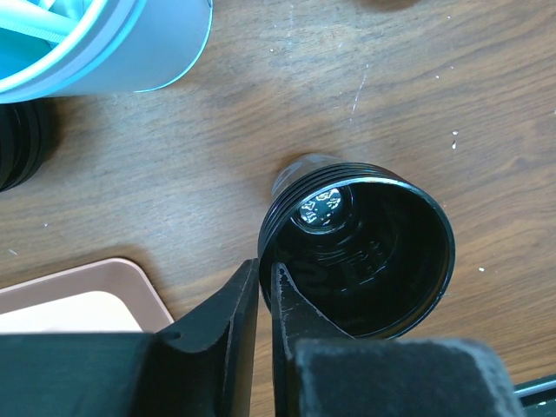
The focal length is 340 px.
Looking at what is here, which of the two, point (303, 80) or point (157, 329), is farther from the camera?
point (157, 329)

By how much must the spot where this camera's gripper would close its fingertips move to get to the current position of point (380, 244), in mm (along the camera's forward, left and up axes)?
(52, -66, 5)

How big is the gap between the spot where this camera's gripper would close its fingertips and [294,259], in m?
0.064

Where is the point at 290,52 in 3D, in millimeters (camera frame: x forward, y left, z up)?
(225, -5, 106)

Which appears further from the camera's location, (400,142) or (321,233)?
(400,142)

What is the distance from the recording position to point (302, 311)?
3.55 inches

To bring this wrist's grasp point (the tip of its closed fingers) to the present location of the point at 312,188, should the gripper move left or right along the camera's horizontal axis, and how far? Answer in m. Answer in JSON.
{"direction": "right", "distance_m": 0.021}

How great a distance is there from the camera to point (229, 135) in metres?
0.240

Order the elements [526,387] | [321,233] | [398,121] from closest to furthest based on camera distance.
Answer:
[321,233], [398,121], [526,387]

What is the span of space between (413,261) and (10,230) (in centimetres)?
28.1

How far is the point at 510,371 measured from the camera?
0.355m

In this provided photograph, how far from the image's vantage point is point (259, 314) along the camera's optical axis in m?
0.087

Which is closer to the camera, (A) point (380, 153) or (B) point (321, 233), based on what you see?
(B) point (321, 233)

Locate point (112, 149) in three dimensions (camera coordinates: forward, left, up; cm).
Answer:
(23.5, 12.0, 4.3)

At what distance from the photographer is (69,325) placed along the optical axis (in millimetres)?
263

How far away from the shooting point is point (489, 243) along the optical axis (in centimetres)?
29.5

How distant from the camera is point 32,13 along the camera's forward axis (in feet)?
0.414

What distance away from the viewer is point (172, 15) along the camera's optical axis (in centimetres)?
12.9

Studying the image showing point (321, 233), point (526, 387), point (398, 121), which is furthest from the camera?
point (526, 387)

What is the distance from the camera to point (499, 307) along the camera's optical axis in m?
0.322

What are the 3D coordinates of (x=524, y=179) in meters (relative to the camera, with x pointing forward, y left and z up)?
(0.276, -0.198, 0.026)

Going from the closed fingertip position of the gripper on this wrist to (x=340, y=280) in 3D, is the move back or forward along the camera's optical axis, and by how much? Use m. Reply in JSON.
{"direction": "forward", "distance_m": 0.053}

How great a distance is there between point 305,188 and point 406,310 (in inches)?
3.29

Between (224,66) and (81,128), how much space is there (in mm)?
106

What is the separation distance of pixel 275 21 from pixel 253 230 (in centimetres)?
14.8

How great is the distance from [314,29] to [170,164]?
5.30 inches

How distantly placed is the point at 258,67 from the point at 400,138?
0.116 meters
